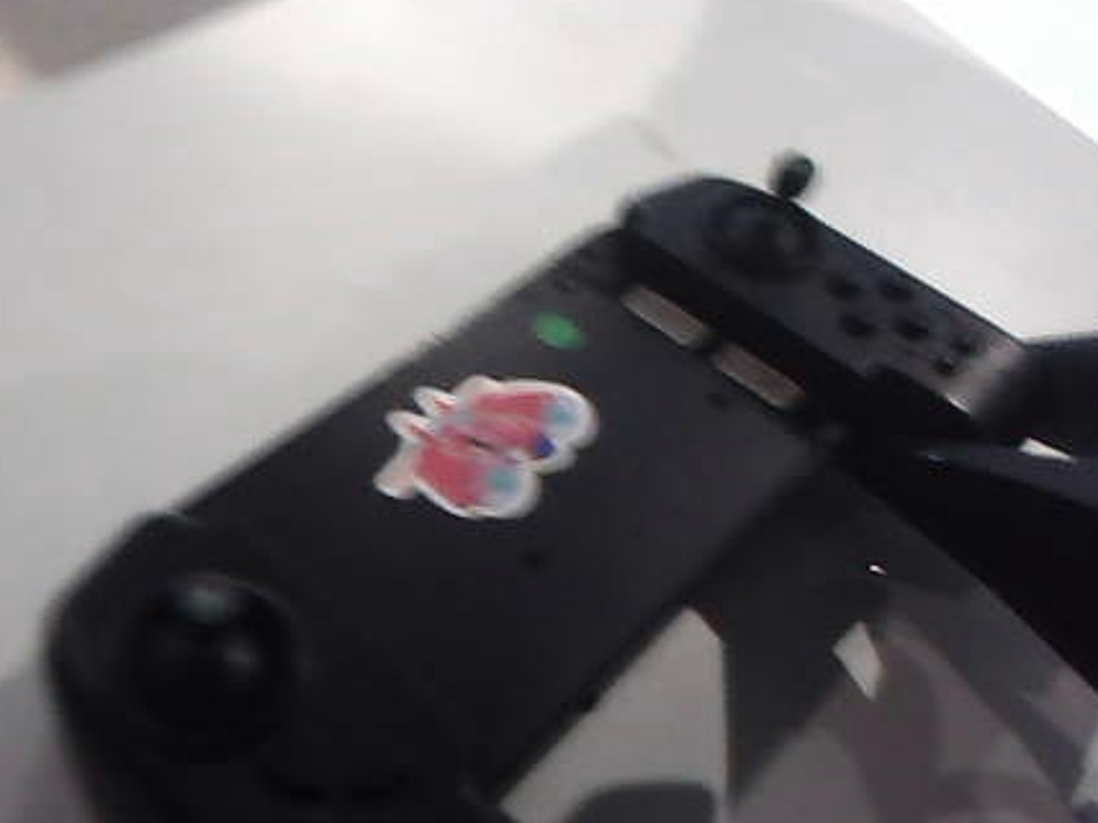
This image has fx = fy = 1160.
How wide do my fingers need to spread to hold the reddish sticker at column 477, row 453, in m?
0.04 metres
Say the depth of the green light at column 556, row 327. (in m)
0.26 metres
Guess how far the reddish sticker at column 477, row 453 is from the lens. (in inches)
9 inches
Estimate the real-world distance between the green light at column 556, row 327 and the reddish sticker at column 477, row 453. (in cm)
4 centimetres
